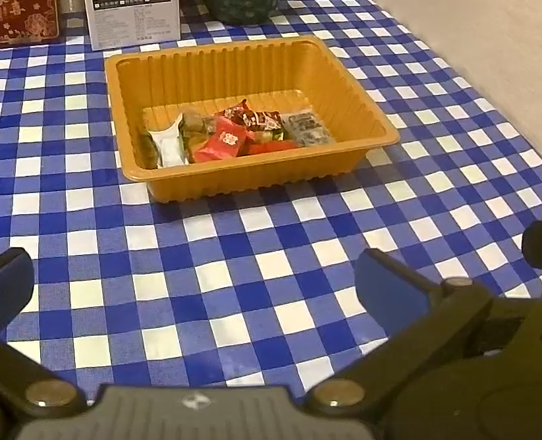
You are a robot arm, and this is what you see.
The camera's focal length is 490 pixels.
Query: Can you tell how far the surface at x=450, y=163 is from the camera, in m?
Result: Its depth is about 0.561m.
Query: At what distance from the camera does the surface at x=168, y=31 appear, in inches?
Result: Roughly 25.9in.
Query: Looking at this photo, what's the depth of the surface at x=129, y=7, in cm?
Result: Around 60.8cm.
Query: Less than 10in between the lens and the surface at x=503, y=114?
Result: nope
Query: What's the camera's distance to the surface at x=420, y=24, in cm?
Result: Its depth is about 76.1cm.
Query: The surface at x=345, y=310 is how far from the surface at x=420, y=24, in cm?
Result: Close to 56.4cm.
